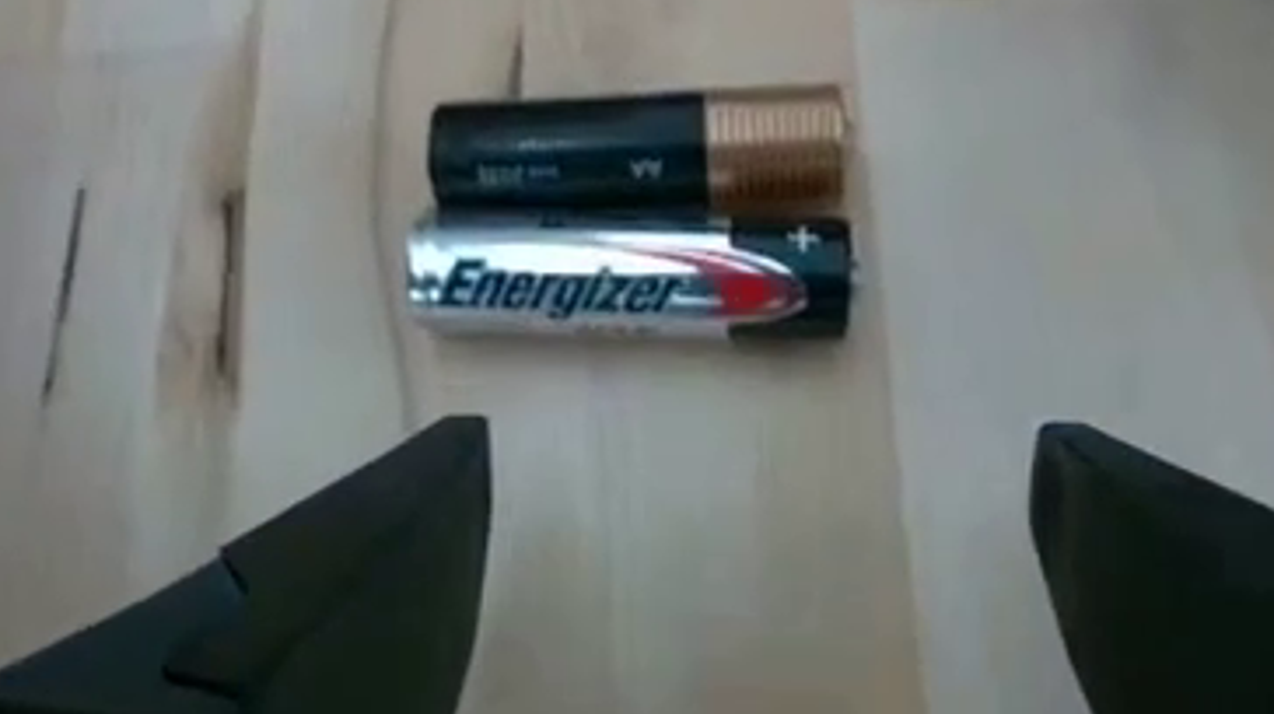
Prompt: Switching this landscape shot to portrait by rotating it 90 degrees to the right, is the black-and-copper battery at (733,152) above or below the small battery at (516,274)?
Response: below

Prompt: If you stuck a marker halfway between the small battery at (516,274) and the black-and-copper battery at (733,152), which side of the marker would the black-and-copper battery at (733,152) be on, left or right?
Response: right

